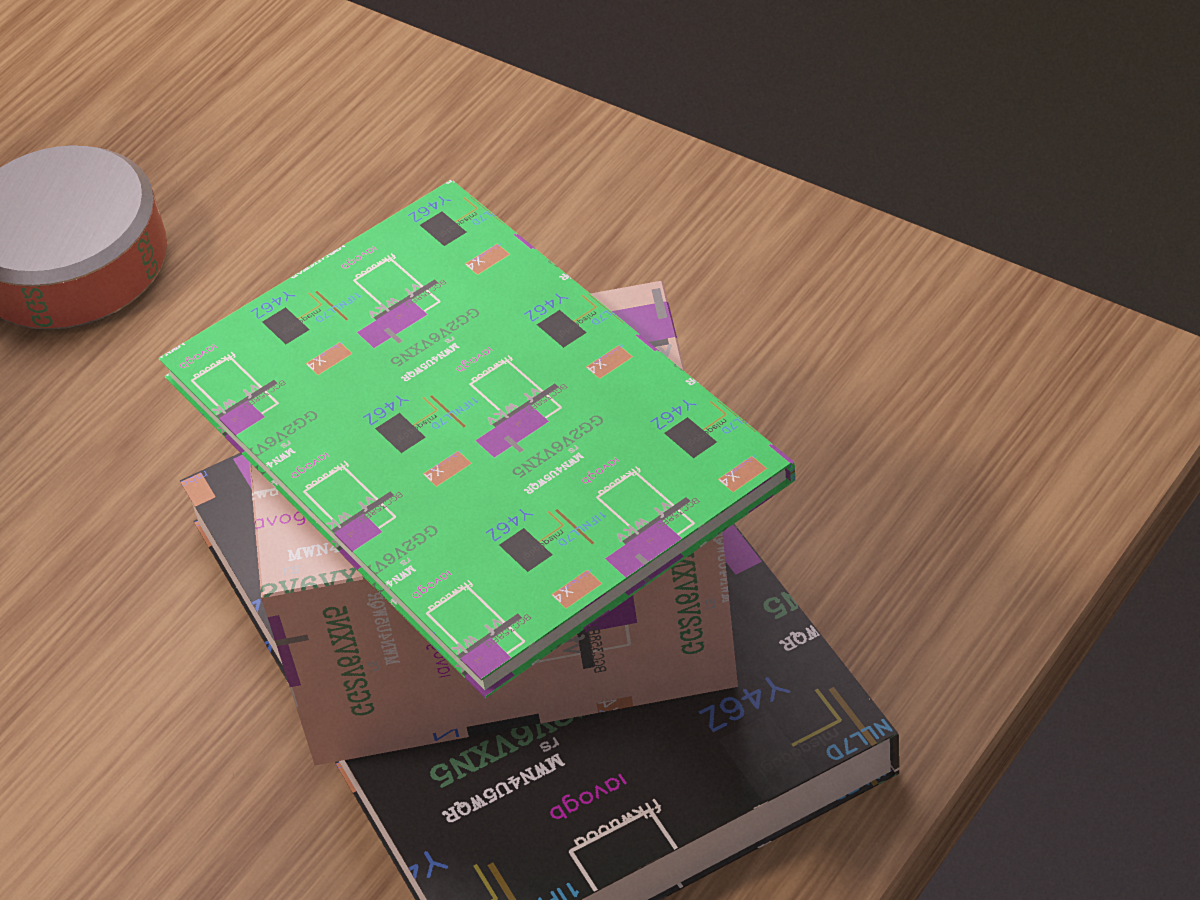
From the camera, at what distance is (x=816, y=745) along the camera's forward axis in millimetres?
904

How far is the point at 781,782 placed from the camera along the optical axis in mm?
895

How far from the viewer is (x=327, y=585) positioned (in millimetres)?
847

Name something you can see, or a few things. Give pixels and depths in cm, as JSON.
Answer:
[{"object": "can", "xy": [75, 236], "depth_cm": 109.9}]

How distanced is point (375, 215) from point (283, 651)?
32.0 centimetres

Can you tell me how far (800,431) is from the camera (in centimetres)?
103.4

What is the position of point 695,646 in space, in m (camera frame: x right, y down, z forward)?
(0.033, 0.068, 0.901)

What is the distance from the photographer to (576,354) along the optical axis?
0.89 metres

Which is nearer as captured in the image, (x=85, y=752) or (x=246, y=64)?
(x=85, y=752)

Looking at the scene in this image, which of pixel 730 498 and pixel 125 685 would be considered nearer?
pixel 730 498

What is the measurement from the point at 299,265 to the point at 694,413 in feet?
1.02

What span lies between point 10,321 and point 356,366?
0.28 metres

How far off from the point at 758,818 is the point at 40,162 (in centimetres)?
45.3

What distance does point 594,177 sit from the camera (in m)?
1.14

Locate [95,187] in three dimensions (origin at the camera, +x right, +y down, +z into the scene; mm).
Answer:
(-216, -112, 1118)

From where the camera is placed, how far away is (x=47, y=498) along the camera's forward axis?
1.05 m

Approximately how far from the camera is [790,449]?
102.8 cm

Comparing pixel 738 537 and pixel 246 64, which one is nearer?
pixel 738 537
